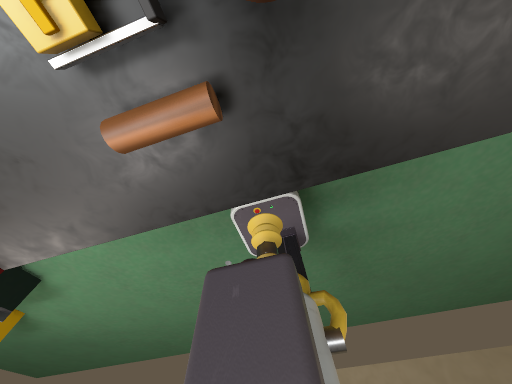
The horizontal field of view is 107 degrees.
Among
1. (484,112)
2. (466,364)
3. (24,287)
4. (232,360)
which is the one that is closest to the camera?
(232,360)

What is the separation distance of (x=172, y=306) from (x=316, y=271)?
186.1 cm

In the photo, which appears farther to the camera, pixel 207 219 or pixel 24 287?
pixel 24 287

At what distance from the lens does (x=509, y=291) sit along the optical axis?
2546 millimetres

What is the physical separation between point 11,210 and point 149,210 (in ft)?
0.958

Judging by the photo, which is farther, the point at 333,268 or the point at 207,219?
the point at 333,268

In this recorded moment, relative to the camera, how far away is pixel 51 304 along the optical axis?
226.8 cm

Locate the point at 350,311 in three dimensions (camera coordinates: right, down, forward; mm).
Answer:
(1352, 1709, 2699)

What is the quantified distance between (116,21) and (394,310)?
12.605ft

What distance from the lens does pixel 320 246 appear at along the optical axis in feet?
6.083

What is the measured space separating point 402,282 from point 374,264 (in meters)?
0.629

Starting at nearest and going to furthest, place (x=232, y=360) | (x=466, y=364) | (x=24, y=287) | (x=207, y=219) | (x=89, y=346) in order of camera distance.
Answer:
(x=232, y=360) < (x=207, y=219) < (x=24, y=287) < (x=89, y=346) < (x=466, y=364)

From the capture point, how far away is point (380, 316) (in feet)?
9.303

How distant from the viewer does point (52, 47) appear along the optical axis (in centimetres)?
21.9

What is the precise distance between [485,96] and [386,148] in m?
0.161

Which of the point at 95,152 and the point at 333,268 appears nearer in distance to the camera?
the point at 95,152

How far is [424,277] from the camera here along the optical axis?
2257mm

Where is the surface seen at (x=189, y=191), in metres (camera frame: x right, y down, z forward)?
(-0.141, -0.001, 0.401)

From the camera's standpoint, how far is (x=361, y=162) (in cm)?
37.8

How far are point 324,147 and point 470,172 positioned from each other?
72.58 inches

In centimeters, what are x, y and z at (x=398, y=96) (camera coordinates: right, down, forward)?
(23.5, -15.7, 31.1)

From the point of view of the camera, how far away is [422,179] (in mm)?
1450

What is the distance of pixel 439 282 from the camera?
2.338m
